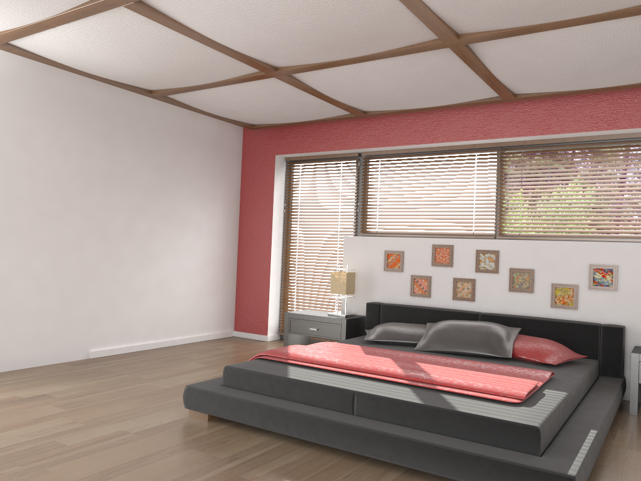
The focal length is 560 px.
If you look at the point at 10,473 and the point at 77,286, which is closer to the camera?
the point at 10,473

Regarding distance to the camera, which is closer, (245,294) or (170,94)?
(170,94)

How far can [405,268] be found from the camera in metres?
5.26

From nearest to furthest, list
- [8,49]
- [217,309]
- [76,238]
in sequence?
[8,49] < [76,238] < [217,309]

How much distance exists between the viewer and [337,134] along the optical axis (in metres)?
5.85

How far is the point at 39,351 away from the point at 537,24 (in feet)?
14.2

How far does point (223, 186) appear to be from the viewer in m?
6.30

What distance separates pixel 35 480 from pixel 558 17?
3434mm

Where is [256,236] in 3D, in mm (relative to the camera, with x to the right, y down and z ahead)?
(-739, -47, 6391)

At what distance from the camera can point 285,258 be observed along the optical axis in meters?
6.36

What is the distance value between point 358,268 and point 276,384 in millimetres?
2499

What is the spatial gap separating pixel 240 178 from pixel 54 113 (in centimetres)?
233

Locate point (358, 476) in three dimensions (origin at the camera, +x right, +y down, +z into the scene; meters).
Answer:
(0.18, 1.09, 2.57)

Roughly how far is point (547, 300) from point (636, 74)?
1.82 m

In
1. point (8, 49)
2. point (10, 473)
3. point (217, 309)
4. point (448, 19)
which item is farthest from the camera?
point (217, 309)

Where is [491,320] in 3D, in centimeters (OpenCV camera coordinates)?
(142, 67, 462)

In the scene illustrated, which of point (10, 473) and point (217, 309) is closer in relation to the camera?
point (10, 473)

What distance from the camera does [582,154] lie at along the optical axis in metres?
4.71

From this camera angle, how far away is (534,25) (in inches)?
124

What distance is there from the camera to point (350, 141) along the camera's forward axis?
18.9ft

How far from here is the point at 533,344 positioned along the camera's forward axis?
3.99 m

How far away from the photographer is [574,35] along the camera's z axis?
10.6ft

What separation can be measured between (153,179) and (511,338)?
3603 millimetres
